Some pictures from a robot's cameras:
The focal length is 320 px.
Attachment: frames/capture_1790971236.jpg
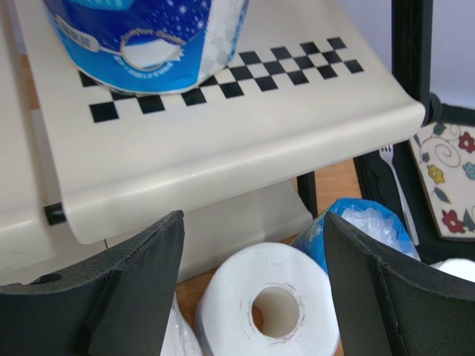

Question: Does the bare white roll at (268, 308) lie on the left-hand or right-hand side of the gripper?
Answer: Right

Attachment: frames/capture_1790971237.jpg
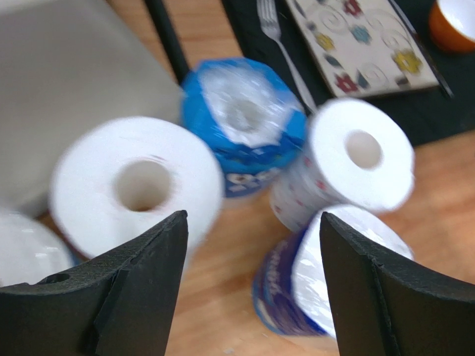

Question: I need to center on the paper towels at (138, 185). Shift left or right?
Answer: Left

